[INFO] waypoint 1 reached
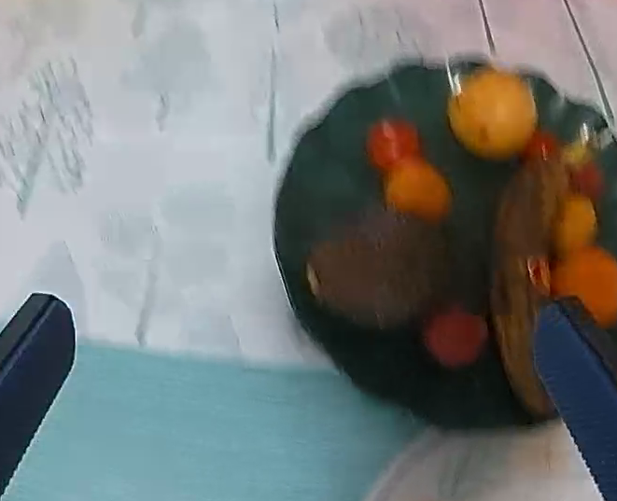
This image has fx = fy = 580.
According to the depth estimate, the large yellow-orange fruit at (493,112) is 0.32 meters from the camera.
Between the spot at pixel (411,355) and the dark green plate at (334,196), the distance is 0.10 meters.
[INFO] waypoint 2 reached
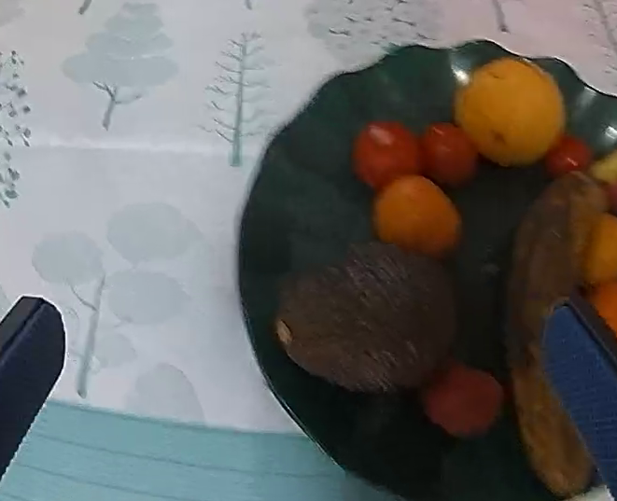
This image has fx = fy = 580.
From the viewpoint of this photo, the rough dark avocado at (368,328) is 0.21 meters away.
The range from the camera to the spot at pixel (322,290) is 0.22 meters.
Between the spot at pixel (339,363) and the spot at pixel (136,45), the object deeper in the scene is the spot at pixel (136,45).
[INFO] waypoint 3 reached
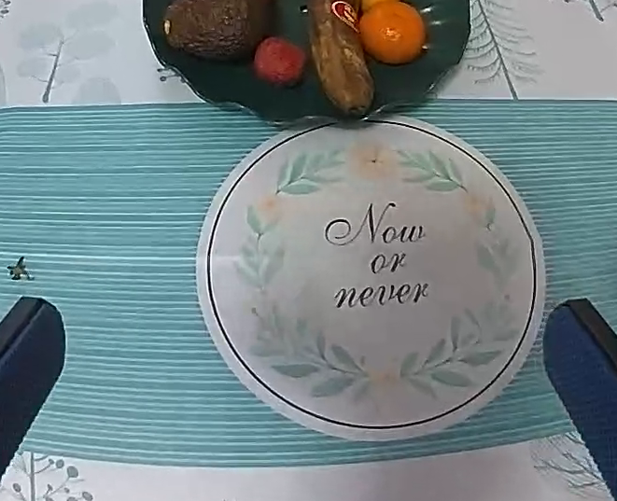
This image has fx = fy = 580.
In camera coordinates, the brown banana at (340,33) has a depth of 0.35 meters.
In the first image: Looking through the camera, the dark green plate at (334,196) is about 0.33 meters away.
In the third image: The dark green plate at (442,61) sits 0.37 meters from the camera.
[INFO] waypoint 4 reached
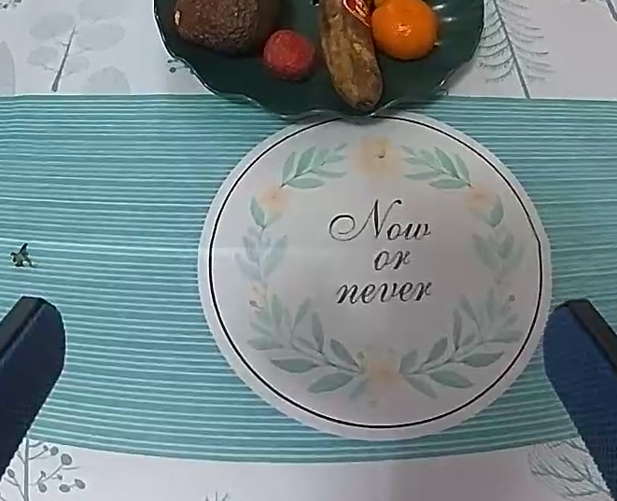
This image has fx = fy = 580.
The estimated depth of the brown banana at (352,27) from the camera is 0.34 meters.
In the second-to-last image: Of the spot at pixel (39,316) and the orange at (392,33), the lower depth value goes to the spot at pixel (39,316).
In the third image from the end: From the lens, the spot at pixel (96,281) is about 0.27 meters away.
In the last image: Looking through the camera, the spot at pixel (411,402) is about 0.29 meters away.
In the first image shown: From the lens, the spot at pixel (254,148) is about 0.36 meters away.
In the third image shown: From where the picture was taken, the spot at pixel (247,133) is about 0.36 meters away.
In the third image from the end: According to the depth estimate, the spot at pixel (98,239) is 0.28 meters from the camera.
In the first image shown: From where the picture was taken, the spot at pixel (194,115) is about 0.37 meters away.
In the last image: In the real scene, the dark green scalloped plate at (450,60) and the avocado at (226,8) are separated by 0.15 meters, point to point.
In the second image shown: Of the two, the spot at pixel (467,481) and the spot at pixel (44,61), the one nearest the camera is the spot at pixel (467,481).
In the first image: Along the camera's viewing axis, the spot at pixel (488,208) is 0.34 meters out.
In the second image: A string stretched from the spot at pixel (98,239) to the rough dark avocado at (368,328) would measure 0.15 meters.
